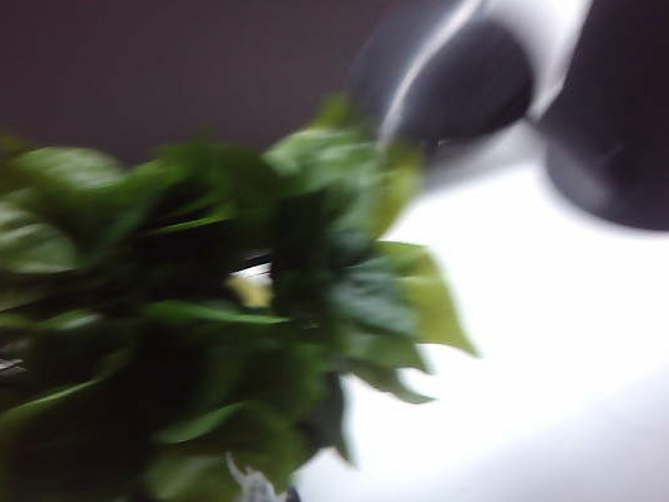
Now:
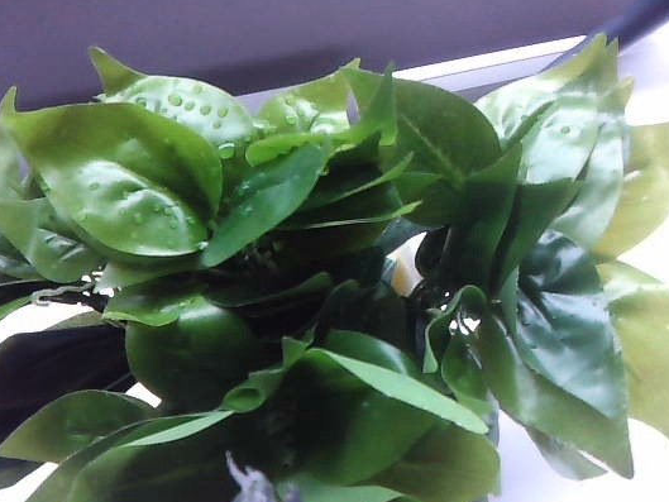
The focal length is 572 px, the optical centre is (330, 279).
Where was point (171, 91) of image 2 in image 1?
[50, 155]
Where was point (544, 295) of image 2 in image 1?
[347, 268]
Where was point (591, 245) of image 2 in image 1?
[378, 229]
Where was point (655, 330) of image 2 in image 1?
[432, 281]
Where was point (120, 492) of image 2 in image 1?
[19, 453]
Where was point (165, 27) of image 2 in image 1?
hidden
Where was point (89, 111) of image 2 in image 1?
out of view
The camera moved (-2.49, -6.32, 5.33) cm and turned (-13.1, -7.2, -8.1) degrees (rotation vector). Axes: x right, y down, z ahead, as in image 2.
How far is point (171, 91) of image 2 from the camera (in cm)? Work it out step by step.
Same point in image 1: (50, 155)
Lens distortion: small
With the camera's turn undone = (50, 155) rotated by (13.1, 7.2, 8.1) degrees = (145, -17)
Shift in y = -17 - 91 = -108 px
Pixels from centre = -17 - 279 = -296 px
Depth = (focal length * move down - pixels from centre * move ahead) / shift = (572 * (-6.32) - (-296) * 5.33) / (-108) = (-3615.04 - (-1577.68)) / (-108) = -2037.36 / (-108) = 18.9 cm
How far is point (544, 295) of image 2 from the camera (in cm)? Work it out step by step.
Same point in image 1: (347, 268)
Lens distortion: small
With the camera's turn undone = (347, 268) rotated by (13.1, 7.2, 8.1) degrees = (432, 141)
Shift in y = 141 - 295 = -154 px
Pixels from centre = 141 - 279 = -138 px
Depth = (focal length * move down - pixels from centre * move ahead) / shift = (572 * (-6.32) - (-138) * 5.33) / (-154) = (-3615.04 - (-735.54)) / (-154) = -2879.5 / (-154) = 18.7 cm
